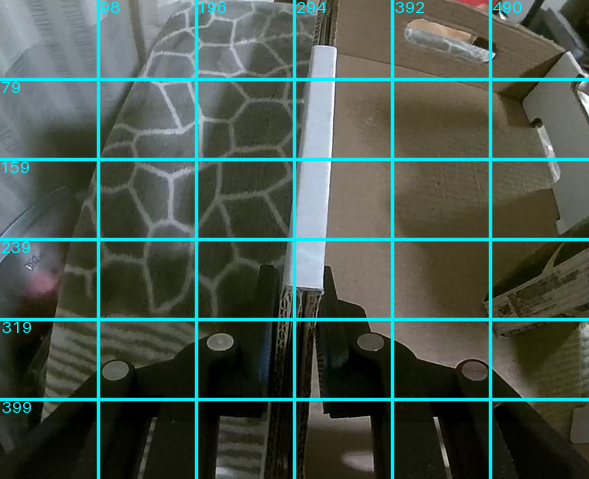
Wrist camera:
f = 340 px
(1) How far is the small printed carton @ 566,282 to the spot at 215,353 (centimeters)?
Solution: 12.6
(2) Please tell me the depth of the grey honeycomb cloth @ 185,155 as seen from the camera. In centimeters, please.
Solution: 16.3
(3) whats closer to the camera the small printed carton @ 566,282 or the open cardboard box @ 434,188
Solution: small printed carton
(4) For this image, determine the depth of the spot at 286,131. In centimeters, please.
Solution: 17.3
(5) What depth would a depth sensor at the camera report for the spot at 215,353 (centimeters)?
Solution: 7.6
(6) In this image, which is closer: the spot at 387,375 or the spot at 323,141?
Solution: spot at 387,375
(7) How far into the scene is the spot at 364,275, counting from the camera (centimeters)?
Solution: 14.6
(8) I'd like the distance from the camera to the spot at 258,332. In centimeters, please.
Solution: 8.4
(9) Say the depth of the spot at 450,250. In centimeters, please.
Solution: 15.5
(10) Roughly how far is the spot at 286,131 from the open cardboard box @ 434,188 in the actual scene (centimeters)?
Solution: 8.4
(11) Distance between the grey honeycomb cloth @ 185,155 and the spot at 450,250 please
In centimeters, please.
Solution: 14.0
